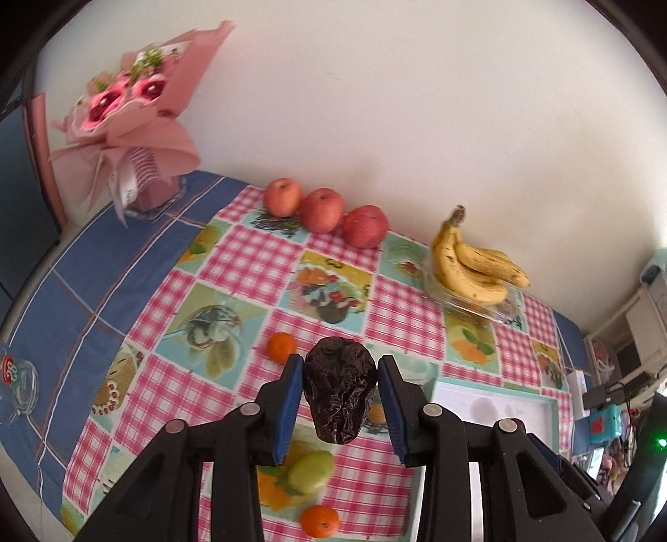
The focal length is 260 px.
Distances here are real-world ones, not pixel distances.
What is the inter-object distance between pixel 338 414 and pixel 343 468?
0.186 m

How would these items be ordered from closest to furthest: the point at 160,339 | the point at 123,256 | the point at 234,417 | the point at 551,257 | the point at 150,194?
the point at 234,417, the point at 160,339, the point at 123,256, the point at 150,194, the point at 551,257

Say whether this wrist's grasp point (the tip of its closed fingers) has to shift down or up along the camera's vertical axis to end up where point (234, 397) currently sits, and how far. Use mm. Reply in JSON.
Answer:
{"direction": "down", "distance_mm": 80}

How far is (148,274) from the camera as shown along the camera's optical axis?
302 millimetres

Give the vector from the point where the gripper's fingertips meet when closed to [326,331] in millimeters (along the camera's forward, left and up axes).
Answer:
(195, 14, -14)

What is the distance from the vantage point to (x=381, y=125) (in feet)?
1.163

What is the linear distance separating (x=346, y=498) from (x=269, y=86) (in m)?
0.608

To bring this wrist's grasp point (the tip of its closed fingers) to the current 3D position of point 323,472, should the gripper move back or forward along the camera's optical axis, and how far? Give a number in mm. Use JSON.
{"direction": "forward", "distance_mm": 69}

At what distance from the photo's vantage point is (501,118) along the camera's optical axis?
0.280 meters

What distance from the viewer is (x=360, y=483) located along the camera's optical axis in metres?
0.224

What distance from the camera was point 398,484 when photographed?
0.229m

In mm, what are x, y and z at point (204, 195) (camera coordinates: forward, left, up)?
(427, 261, 191)

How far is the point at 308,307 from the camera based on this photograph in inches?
13.31

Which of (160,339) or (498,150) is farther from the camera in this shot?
(498,150)

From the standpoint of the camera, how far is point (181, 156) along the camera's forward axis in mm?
244

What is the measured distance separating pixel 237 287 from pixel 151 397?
185mm

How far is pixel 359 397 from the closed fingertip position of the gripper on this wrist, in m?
0.028

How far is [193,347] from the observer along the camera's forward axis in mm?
267

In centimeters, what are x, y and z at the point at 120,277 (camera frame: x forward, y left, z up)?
(28.4, 32.8, 2.5)

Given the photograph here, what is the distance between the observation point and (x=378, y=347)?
0.328 metres

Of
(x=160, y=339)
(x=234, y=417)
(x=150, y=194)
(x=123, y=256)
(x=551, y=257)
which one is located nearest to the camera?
(x=234, y=417)

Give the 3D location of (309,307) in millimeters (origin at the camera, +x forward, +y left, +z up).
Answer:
(339, 37, -18)

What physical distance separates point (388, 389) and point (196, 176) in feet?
1.880

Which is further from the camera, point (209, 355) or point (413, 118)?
point (413, 118)

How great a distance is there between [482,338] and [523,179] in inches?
11.86

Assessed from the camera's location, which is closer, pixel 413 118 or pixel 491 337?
pixel 413 118

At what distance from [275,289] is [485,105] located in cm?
44.0
